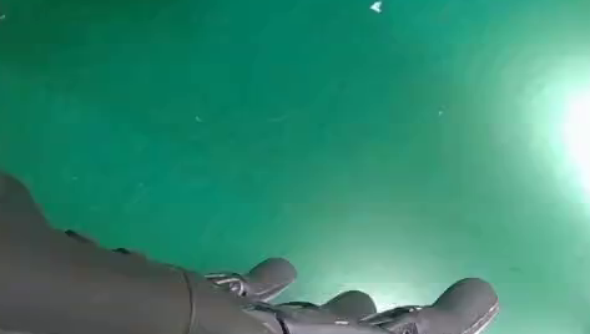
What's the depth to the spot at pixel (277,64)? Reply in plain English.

Roughly 0.209m from the viewpoint.

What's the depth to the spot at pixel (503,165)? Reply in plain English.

Roughly 0.307m from the viewpoint.

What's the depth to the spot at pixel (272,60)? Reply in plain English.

Roughly 0.208m from the viewpoint.

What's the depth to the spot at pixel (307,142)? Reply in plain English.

Roughly 0.237m from the viewpoint.

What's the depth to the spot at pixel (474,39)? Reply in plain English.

Roughly 0.243m from the viewpoint.

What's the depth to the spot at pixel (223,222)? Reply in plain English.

Roughly 0.243m from the viewpoint.

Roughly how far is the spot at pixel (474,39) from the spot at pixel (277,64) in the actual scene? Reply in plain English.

Roughly 0.098m in a straight line.

